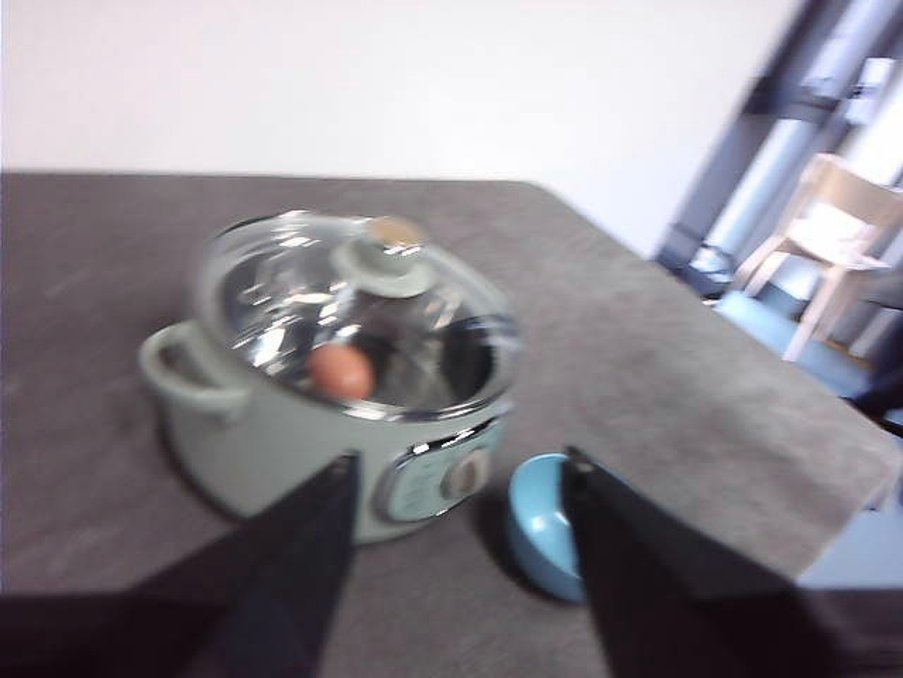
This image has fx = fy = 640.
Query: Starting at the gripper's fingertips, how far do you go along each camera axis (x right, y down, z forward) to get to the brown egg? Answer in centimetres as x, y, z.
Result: (-8.9, -0.6, 33.7)
